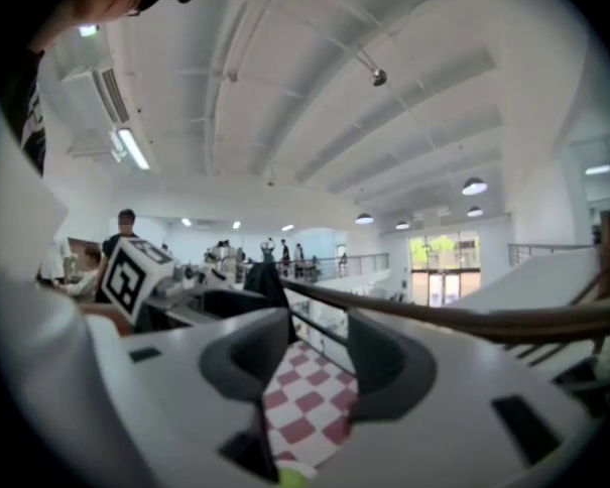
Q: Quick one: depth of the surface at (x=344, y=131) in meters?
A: 2.94
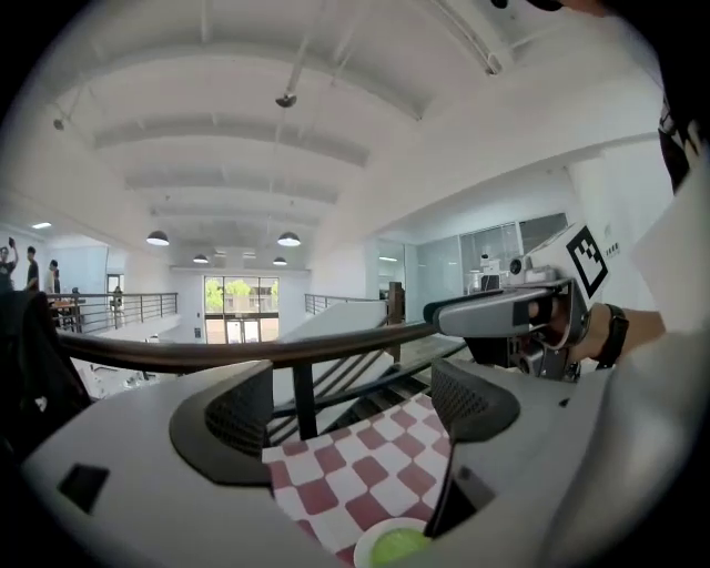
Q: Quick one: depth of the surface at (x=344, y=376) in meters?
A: 2.13
